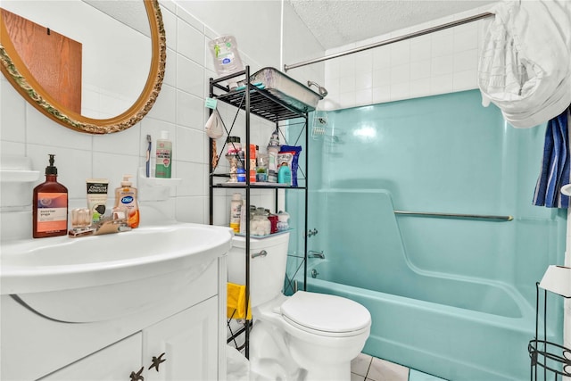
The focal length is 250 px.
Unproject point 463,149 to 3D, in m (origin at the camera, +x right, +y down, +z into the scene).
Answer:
(1.31, -0.30, 1.84)

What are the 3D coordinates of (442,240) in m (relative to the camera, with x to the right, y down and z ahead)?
(1.16, 0.37, 1.87)

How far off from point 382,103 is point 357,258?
1.30 m

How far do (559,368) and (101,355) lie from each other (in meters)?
1.70

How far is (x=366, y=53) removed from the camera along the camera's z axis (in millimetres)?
2188

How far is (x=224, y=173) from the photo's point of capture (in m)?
1.20

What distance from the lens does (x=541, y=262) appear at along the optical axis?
157 cm

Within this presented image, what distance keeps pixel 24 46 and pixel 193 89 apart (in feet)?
1.72

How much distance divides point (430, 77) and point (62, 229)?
239 centimetres

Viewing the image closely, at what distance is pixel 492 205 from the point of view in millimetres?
1753

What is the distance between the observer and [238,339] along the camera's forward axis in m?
1.33

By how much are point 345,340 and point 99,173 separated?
1.03 metres

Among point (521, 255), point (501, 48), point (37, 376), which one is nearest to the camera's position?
point (37, 376)

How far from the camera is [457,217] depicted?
6.01 ft

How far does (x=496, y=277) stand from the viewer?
5.59 ft

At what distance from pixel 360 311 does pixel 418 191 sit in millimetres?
1222

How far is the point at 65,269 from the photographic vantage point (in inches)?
14.6

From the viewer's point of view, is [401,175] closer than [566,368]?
No

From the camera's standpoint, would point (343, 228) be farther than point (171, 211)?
Yes

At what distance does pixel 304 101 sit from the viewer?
4.43 feet

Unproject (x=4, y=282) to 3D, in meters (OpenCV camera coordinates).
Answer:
(-0.38, 0.12, 0.34)

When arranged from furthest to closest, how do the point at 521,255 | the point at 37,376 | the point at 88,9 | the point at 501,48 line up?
the point at 521,255, the point at 501,48, the point at 88,9, the point at 37,376

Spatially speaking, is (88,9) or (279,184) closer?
(88,9)
